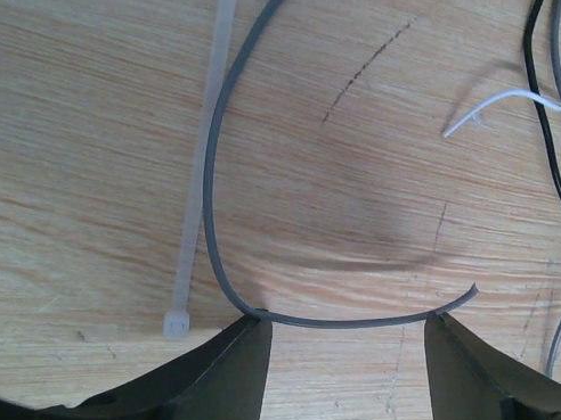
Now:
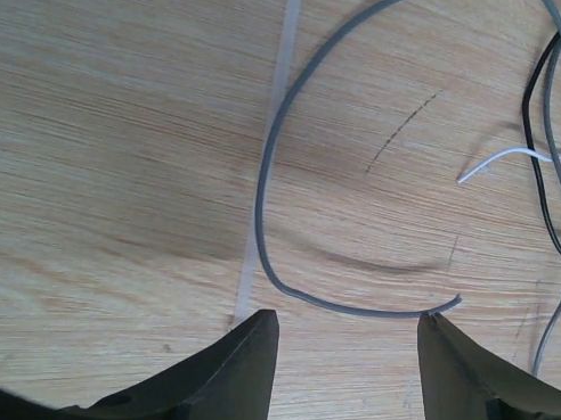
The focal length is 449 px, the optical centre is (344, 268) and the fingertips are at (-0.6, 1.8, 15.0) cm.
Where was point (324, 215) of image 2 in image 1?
[272, 174]
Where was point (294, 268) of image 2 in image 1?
[237, 239]
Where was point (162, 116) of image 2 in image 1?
[50, 43]
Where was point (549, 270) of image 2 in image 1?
out of view
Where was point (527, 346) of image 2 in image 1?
[538, 340]
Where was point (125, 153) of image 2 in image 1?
[5, 89]
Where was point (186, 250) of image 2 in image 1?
[96, 216]
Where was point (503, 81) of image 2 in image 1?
[497, 8]
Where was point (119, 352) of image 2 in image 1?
[18, 340]
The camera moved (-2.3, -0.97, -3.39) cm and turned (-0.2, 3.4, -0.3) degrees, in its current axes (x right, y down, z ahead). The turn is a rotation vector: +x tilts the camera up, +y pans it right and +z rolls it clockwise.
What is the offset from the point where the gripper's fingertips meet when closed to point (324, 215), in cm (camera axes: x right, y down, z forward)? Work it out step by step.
In image 1: (272, 174)
Lens distortion: small
Without the rotation = (272, 174) rotated by (0.2, -3.4, 0.3) degrees = (245, 171)
Disparity in x = 245 - 324 = -79 px
Pixels from centre = 245 - 344 = -99 px
Depth = (focal length * move right - pixels from centre * move ahead) / disparity = (449 * (-2.3) - (-99) * (-3.39)) / (-79) = (-1032.7 - 335.61) / (-79) = -1368.31 / (-79) = 17.3 cm
Right of the camera = (x - centre x) * depth / focal length = (324 - 344) * 17.3 / 449 = -0.8 cm
Down from the camera = (y - centre y) * depth / focal length = (215 - 268) * 17.3 / 449 = -2.0 cm
Offset = (right, down, depth) - fingertips = (-0.8, -2.0, 17.3) - (-0.6, 1.8, 15.0) = (-0.2, -3.8, 2.3) cm
Would closing now pinch that exact spot? no
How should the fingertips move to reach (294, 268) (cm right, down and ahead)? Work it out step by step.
In image 1: (237, 239)
Lens distortion: small
Without the rotation = (237, 239) rotated by (0.2, -3.4, 0.3) degrees = (209, 236)
Disparity in x = 209 - 294 = -85 px
Pixels from centre = 209 - 344 = -135 px
Depth = (focal length * move right - pixels from centre * move ahead) / disparity = (449 * (-2.3) - (-135) * (-3.39)) / (-85) = (-1032.7 - 457.65) / (-85) = -1490.35 / (-85) = 17.5 cm
Right of the camera = (x - centre x) * depth / focal length = (294 - 344) * 17.5 / 449 = -1.9 cm
Down from the camera = (y - centre y) * depth / focal length = (268 - 268) * 17.5 / 449 = 0.0 cm
Offset = (right, down, depth) - fingertips = (-1.9, 0.0, 17.5) - (-0.6, 1.8, 15.0) = (-1.3, -1.8, 2.5) cm
Would closing now pinch that exact spot? no
